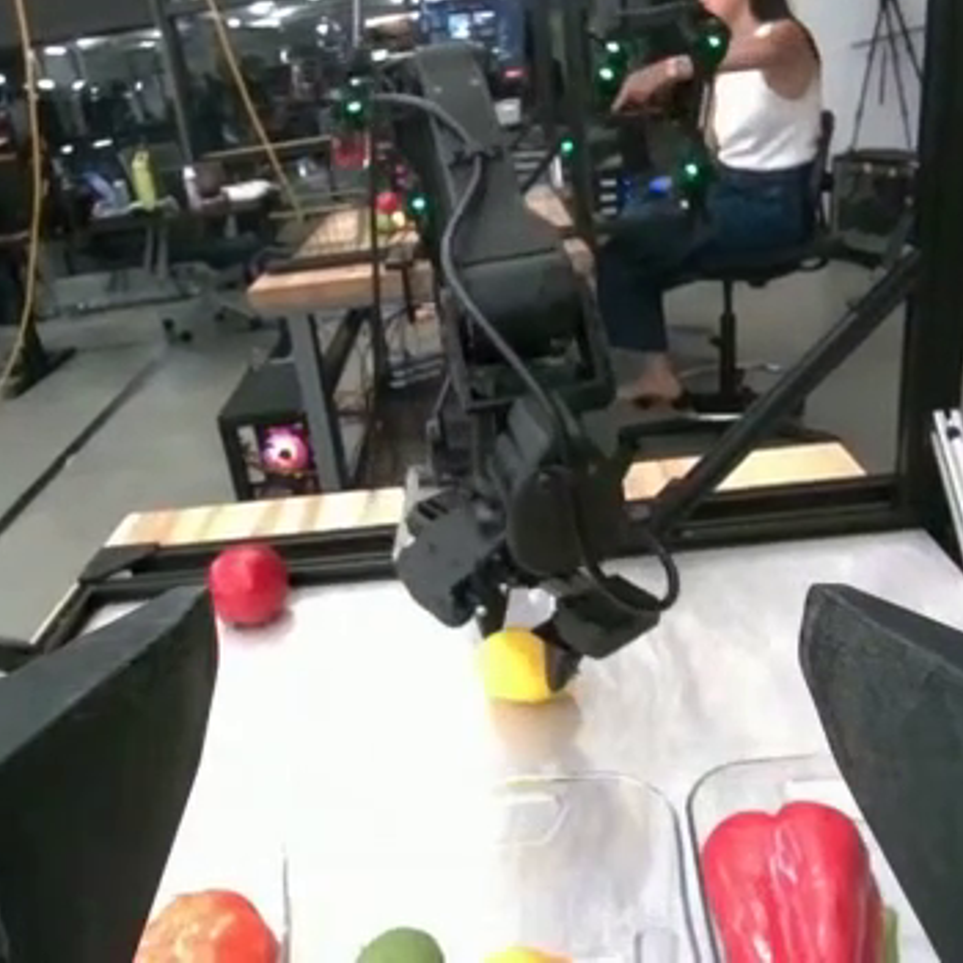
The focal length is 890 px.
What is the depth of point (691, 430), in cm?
279.7
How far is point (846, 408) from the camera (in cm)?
275.6
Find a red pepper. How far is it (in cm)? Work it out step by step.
Location: (793, 903)
Edges: (702, 883), (873, 883)
Size in the image = 873 - 702 = 171 px
Physical size ≈ 6.3 cm
Depth = focal length * physical size / size in the image = 890 * 6.3 / 171 = 32.8 cm
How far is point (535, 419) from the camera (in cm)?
43.9
